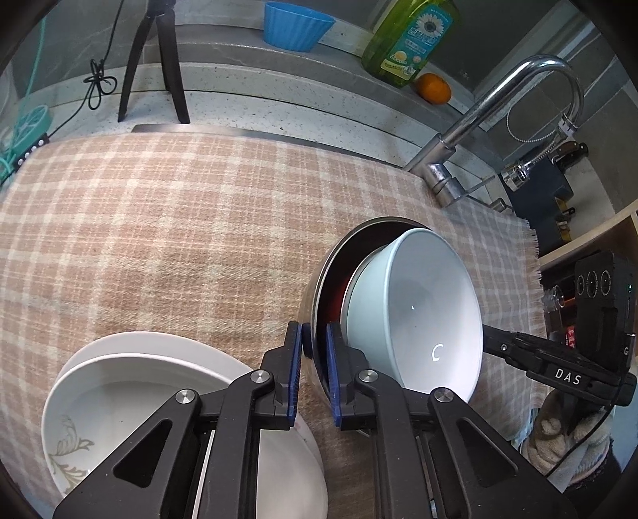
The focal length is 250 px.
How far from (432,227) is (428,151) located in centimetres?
10.8

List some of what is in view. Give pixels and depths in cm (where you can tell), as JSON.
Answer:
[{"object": "checked cloth", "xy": [178, 224], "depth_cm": 17.4}, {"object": "orange", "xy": [435, 88], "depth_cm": 32.9}, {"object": "tripod", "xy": [172, 63]}, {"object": "pale blue bowl", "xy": [414, 311], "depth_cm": 14.6}, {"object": "blue ribbed cup", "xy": [294, 26]}, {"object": "chrome faucet", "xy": [476, 113], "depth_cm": 20.7}]

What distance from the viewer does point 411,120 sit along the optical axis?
1.230ft

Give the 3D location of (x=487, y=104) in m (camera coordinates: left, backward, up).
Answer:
(-0.206, -0.189, 0.189)

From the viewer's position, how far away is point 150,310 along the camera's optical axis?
14.4cm

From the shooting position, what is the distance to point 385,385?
73mm

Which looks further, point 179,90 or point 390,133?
point 390,133

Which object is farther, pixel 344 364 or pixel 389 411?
pixel 344 364

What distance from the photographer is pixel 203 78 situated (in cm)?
26.1

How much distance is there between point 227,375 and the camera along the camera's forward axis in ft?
0.421

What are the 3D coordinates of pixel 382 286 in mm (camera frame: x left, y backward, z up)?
(-30, -105, -10)

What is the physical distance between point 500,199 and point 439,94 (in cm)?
24.8

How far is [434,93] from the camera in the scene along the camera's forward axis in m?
0.337

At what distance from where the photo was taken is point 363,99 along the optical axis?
33.4 cm

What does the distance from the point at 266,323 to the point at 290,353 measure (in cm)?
8.4

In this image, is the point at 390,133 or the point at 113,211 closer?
the point at 113,211

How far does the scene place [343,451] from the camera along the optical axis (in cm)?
15.6

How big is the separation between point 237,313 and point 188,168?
0.467ft
